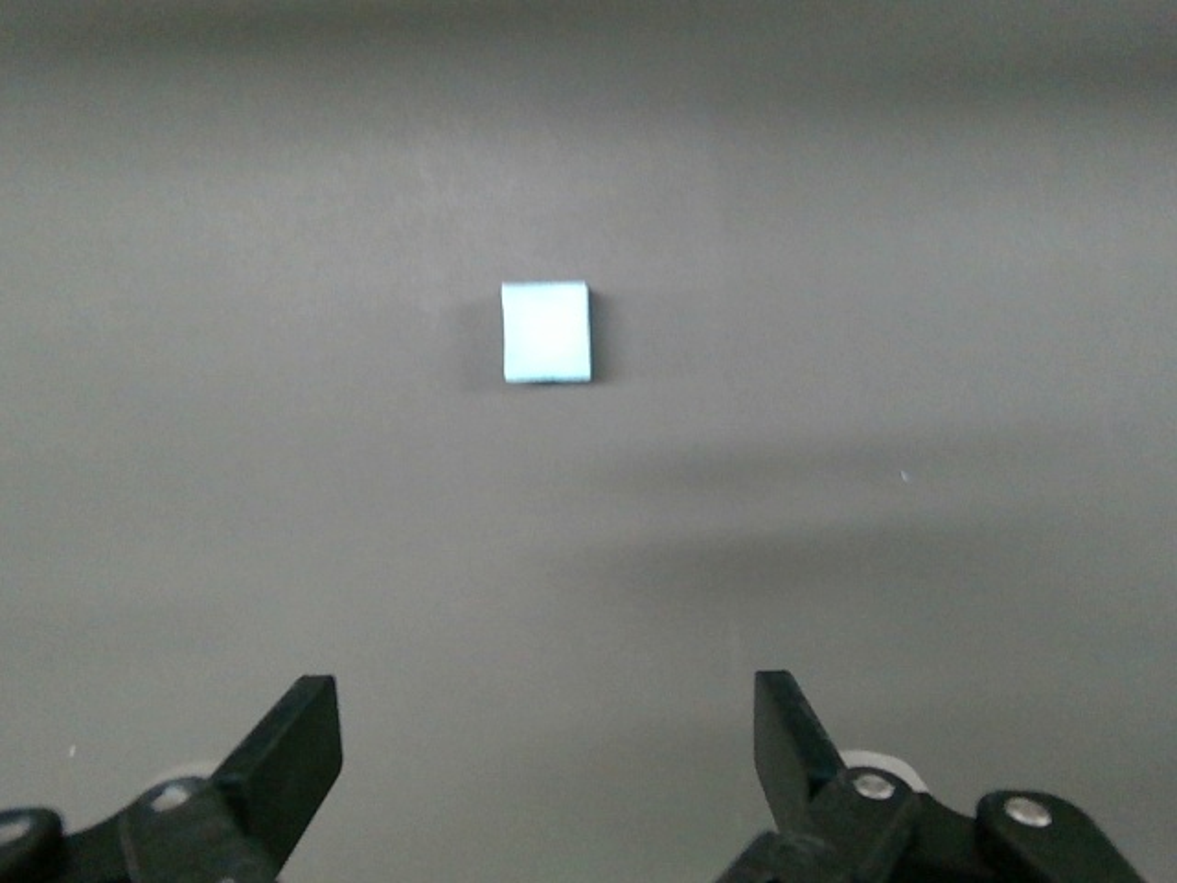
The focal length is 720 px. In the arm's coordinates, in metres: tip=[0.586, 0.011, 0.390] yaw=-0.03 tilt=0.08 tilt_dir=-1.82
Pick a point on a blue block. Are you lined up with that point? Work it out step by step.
Blue block: pixel (547, 332)
Going straight down, the gripper lands at: (589, 447)
Offset right in the image ≈ -0.027 m
Offset up in the image ≈ 0.088 m
Image right, in the arm's axes = (cos(yaw), sin(yaw)) = (cos(-0.03), sin(-0.03)) = (1.000, -0.030)
Image up, in the arm's axes = (-sin(yaw), cos(yaw)) = (0.030, 1.000)
Move = offset right × image right + offset up × image up = -0.027 × (1.000, -0.030) + 0.088 × (0.030, 1.000) = (-0.024, 0.089) m
Target = tip + move = (0.586, 0.011) + (-0.024, 0.089) = (0.562, 0.100) m
Distance to move = √((-0.024)² + 0.089²) = 0.092 m
Lined up (within 0.02 m)? 0.092 ≥ 0.02, so no
